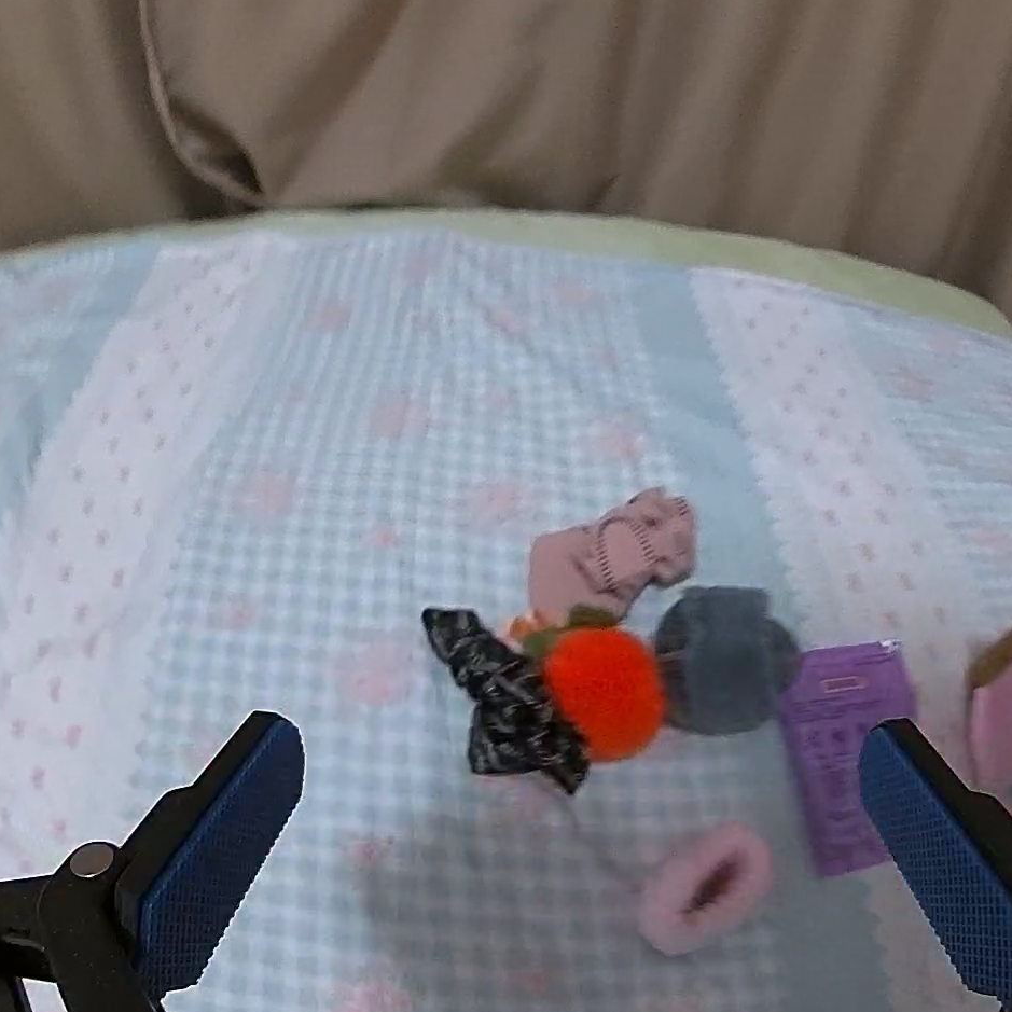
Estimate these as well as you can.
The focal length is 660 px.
### Teleop here, how wide is the orange pompom at column 604, row 678 so I can set the jaws? I need it in meters. Tell me briefly.
About 0.062 m, judging by the image.

### Of the pink fluffy scrunchie at column 711, row 882 and the purple packet at column 843, row 692, which sits deeper in the scene? Answer in a sentence.
The purple packet is deeper.

### From this vantage point, how far off is the orange pompom at column 604, row 678? I need it in meters. Answer in a sentence.
Its depth is about 0.366 m.

